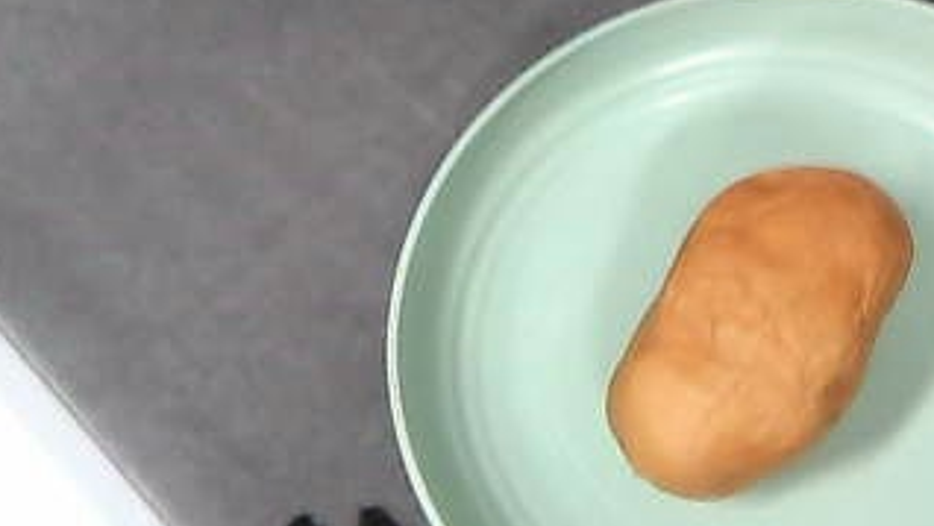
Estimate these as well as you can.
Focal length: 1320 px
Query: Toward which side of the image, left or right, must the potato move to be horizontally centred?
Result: left
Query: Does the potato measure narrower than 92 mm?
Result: yes
